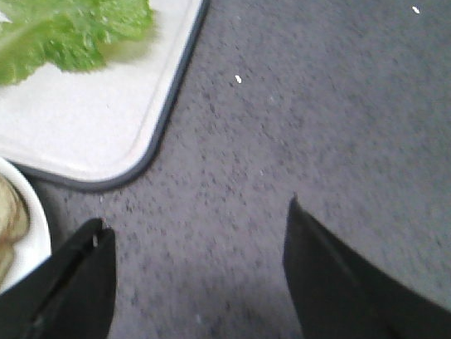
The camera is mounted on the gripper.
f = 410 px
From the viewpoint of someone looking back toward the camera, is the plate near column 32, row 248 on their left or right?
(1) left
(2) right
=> 2
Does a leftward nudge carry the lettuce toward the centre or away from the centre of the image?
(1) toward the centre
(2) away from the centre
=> 2
